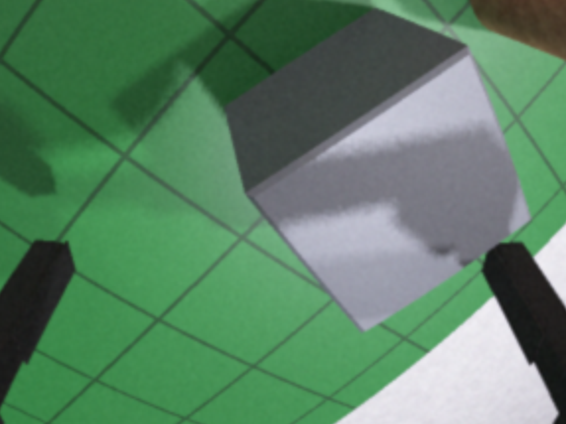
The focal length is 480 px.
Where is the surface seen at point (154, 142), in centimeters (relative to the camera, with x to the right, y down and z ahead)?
(-3.5, -1.8, 12.5)

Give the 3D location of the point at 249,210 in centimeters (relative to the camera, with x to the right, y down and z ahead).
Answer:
(-1.0, -0.1, 14.2)

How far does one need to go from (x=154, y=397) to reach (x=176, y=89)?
0.412ft

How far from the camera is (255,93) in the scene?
117 millimetres

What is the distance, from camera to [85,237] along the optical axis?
0.449 ft

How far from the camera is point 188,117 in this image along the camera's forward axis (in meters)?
0.12

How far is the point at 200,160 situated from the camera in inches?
5.15

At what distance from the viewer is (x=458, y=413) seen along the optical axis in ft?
5.91

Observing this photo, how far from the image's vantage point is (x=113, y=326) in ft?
0.52

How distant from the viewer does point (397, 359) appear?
0.643 feet

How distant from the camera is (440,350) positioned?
1.52m
